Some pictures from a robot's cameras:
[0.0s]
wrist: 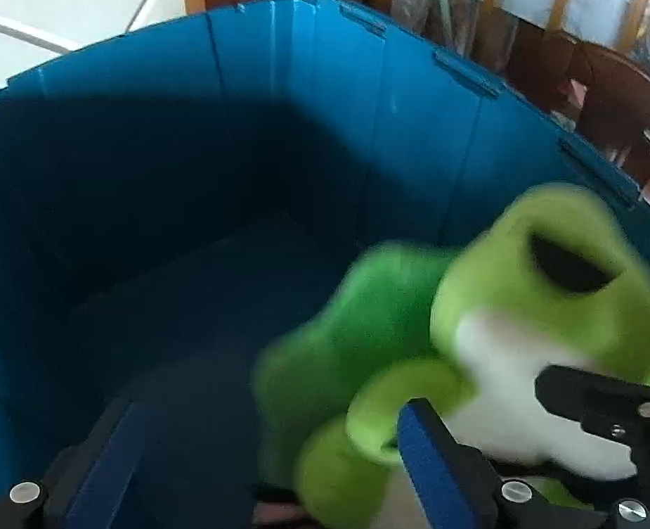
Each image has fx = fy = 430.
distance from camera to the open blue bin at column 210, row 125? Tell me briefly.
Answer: 0.437 m, roughly.
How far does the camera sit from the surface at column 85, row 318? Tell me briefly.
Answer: 0.457 m from the camera.
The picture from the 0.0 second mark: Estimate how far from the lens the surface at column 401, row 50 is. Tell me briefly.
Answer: 0.322 m.
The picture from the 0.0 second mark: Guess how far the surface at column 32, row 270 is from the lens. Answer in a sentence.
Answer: It's 0.363 m away.
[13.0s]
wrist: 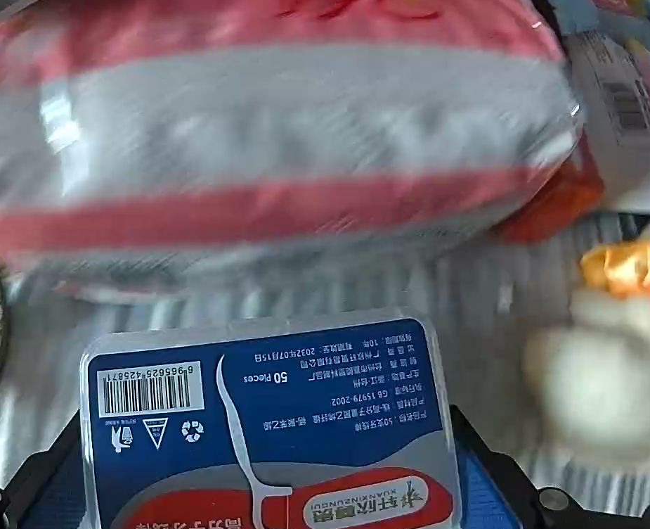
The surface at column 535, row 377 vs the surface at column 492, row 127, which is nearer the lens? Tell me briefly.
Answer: The surface at column 492, row 127, it seems.
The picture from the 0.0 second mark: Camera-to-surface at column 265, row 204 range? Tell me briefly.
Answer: Somewhere near 0.557 m.
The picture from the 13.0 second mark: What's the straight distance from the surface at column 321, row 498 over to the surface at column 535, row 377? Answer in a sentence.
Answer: It comes to 0.080 m.
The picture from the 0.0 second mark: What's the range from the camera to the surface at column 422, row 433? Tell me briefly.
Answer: About 0.098 m from the camera.
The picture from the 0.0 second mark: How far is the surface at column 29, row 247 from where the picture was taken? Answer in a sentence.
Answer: Its depth is about 0.379 m.
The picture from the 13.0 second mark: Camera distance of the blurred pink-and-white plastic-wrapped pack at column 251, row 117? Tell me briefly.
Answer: Close to 0.059 m.
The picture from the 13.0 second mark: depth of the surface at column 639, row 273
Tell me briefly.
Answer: 0.118 m.
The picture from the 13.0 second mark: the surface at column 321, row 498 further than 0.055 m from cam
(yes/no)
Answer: yes
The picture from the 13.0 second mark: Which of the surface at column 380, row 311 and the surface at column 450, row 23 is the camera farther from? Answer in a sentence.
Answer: My answer is the surface at column 380, row 311.
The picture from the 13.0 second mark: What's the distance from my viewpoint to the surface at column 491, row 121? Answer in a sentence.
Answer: It's roughly 0.066 m from the lens.
